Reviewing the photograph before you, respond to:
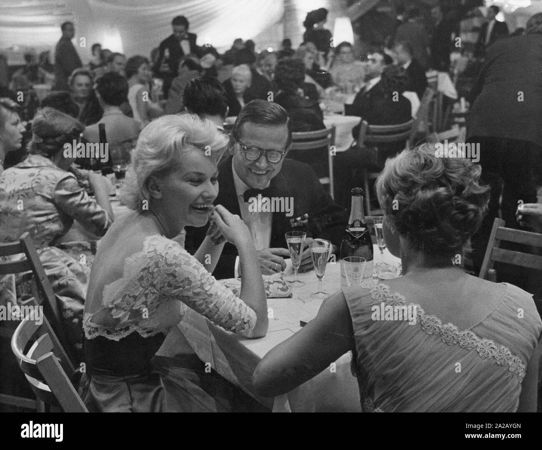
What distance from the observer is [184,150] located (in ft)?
5.79

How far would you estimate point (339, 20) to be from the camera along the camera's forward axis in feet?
6.95

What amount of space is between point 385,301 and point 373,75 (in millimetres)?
1366

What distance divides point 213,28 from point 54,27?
59 cm

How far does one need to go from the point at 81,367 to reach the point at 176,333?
0.41m

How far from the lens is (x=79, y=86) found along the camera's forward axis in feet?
7.14

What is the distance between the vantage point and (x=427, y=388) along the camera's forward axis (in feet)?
4.53

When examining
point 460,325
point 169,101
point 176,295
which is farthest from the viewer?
point 169,101

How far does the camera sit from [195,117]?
1.80 meters

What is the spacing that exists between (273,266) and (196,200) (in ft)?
1.51

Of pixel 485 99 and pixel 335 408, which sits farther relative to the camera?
pixel 485 99

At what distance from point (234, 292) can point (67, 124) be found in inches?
37.9

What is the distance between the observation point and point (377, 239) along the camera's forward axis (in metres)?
2.11

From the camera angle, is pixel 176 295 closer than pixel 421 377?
No

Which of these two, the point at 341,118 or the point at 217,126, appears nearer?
the point at 217,126

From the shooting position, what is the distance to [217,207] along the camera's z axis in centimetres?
195

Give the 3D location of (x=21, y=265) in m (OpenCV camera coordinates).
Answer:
(-0.96, 0.16, 2.12)

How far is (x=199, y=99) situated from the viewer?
2205 mm

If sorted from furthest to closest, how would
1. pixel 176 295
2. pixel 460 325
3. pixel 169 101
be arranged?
pixel 169 101 > pixel 176 295 > pixel 460 325

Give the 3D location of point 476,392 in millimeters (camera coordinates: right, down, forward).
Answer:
(519, 423, 1395)

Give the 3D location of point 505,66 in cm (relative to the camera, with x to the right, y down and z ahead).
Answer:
(93, -63, 220)

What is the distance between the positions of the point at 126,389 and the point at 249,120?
3.55 feet

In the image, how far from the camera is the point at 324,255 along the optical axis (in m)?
1.93
